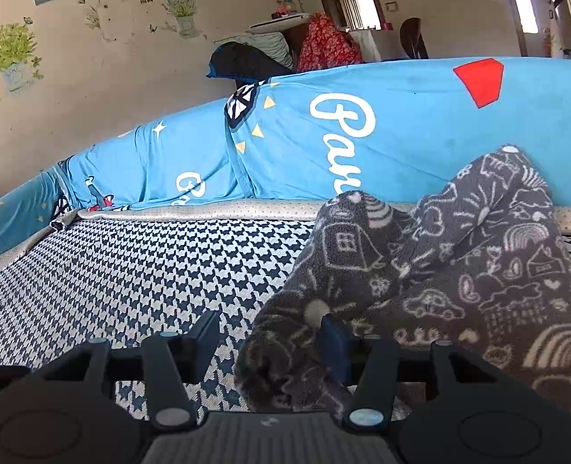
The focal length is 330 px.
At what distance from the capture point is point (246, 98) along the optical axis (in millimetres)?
449

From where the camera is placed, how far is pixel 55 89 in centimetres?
133.0

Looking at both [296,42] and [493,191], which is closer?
[493,191]

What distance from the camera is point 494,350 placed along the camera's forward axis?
13.5cm

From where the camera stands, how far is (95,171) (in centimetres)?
72.5

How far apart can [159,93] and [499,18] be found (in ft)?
12.181

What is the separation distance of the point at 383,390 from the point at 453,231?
6.67 inches

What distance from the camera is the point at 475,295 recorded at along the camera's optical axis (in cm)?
17.0

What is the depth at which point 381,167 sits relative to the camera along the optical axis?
0.366 m

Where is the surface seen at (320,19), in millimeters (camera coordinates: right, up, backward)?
(208, 1180, -1550)

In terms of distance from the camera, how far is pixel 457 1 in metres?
2.757

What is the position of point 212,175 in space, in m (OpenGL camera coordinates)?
(-0.115, 0.090, -0.515)

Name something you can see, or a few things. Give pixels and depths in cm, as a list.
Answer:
- seat (111, 276): 43.2 cm
- blue cover (420, 125): 32.9 cm
- garment (443, 271): 18.8 cm

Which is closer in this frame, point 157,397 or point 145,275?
point 157,397

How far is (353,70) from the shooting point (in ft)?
1.211

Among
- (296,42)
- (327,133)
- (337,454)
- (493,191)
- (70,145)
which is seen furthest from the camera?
(296,42)

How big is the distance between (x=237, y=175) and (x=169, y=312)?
0.745 ft

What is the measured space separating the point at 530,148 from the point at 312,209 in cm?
26.7
